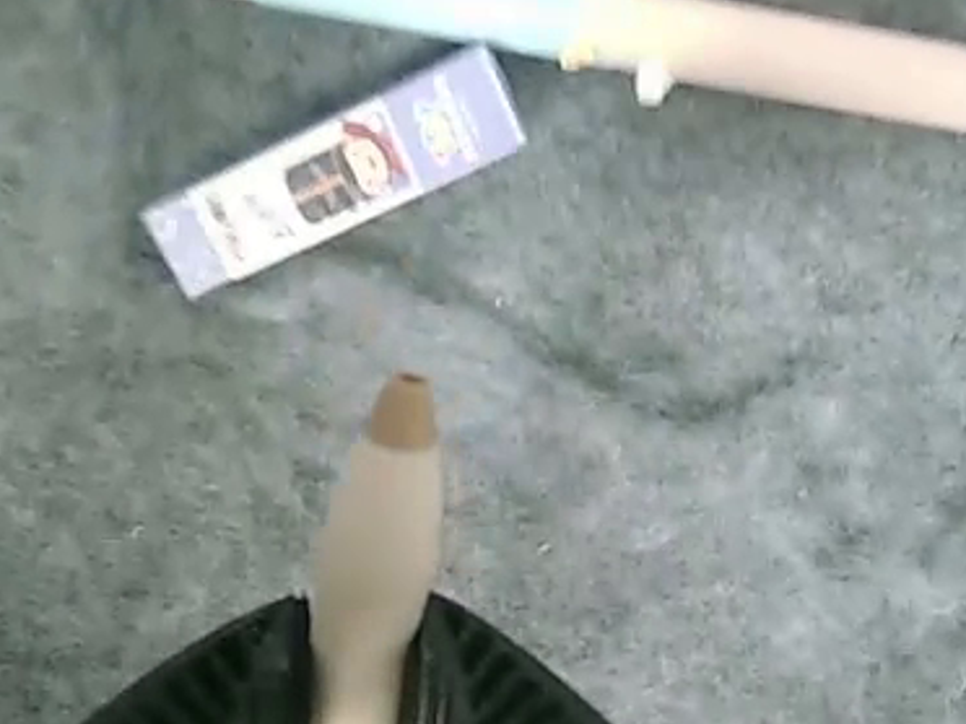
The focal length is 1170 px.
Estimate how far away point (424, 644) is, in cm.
12.6
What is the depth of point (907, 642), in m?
0.234
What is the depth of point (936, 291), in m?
0.203
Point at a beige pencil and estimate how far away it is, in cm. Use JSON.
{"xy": [380, 535], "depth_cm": 12.0}
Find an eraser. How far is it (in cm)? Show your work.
Position in the image: (440, 125)
Edge pixels: (168, 261), (507, 91)
Apparent size = √((507 − 168)² + (261 − 91)²) = 379 px
Actual size ≈ 6.3 cm
Depth = focal length × actual size / apparent size = 1170 × 6.3 / 379 = 19.4 cm
